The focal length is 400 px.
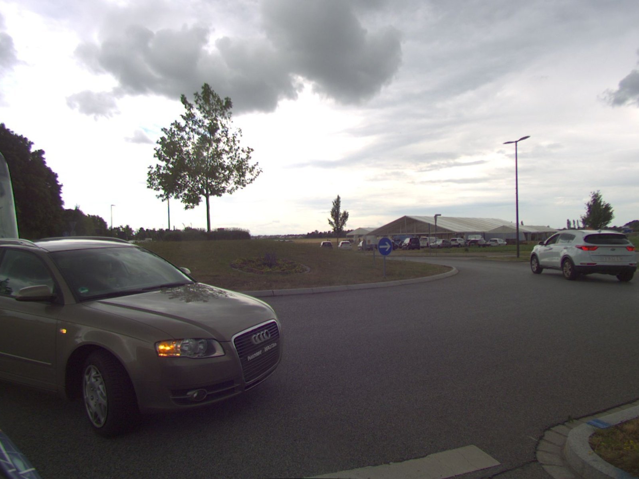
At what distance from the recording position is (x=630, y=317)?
6917 mm

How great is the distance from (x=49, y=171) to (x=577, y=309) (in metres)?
58.9

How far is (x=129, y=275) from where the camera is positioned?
14.3 ft

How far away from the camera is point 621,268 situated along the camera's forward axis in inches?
471

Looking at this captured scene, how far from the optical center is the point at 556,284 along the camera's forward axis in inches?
468

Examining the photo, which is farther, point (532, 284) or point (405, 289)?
point (532, 284)

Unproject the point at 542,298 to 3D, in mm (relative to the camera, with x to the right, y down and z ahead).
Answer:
(5017, 1289, 9085)

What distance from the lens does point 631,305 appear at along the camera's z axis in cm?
819

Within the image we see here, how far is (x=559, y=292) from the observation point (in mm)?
10300

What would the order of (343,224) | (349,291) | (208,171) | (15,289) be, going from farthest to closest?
(343,224), (208,171), (349,291), (15,289)

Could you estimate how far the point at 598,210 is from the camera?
131ft

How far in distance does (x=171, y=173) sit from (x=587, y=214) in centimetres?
4077

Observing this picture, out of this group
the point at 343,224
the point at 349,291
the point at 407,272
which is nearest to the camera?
the point at 349,291

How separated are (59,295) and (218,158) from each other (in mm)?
14328

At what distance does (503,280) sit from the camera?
13.1 metres

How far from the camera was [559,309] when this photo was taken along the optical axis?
769cm

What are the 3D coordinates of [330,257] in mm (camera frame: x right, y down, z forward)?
(421, 725, 16436)

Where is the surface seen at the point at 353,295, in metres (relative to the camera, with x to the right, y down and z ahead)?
(0.80, 1.30, 9.57)

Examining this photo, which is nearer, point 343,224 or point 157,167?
point 157,167

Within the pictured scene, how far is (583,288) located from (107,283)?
11.6m

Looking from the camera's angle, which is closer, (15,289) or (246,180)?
(15,289)

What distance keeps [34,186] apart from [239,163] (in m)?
35.8

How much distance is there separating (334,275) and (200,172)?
8928mm
